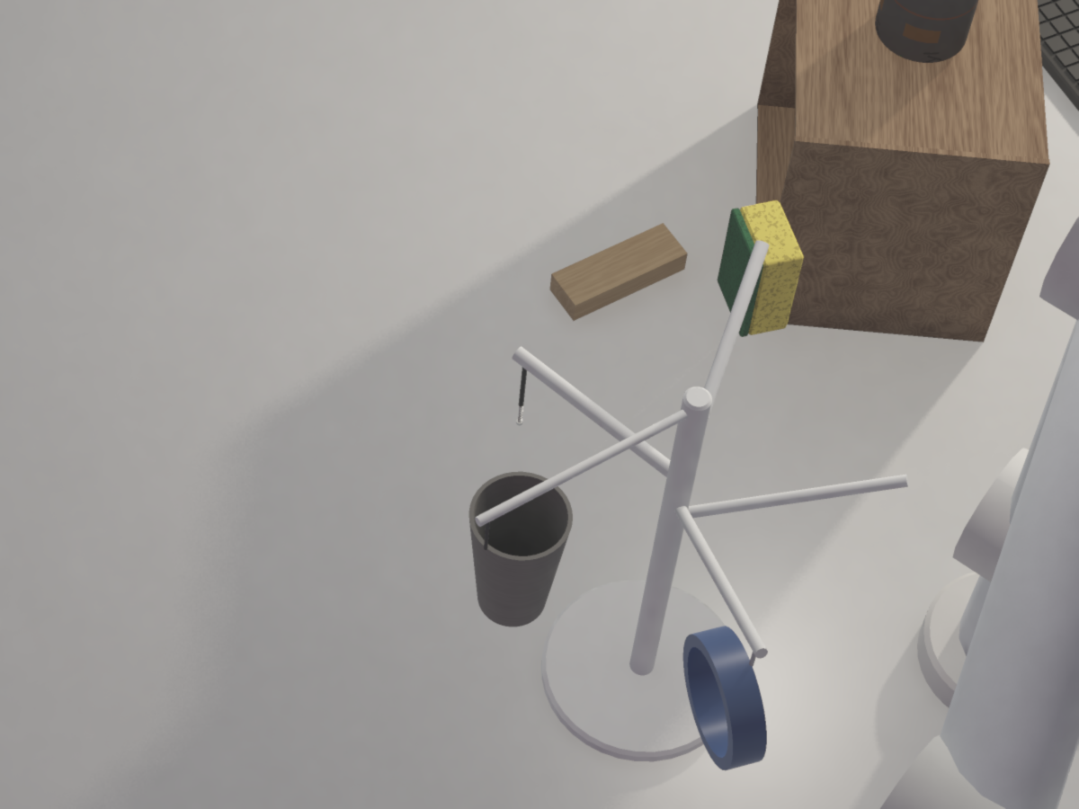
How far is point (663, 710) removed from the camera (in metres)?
1.849

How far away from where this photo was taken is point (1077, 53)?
89.20 inches

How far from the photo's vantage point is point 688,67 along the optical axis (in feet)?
7.371

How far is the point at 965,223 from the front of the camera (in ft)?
6.413

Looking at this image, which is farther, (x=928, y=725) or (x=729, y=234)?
(x=928, y=725)

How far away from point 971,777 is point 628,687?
543mm

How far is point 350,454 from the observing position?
198.0cm

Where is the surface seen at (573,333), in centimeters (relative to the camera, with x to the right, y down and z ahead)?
(2.9, -6.2, 206.4)

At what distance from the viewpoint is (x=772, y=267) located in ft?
5.530

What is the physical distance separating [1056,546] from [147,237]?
3.264ft

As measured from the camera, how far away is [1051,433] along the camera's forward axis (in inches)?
55.03

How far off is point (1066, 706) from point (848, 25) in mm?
777

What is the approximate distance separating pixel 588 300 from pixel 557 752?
421 millimetres

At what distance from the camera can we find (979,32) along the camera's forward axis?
1.964m

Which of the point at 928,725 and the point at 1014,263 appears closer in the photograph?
the point at 928,725

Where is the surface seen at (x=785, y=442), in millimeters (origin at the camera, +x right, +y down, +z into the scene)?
(208, 32, 2014)

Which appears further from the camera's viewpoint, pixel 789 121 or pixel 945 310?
pixel 789 121
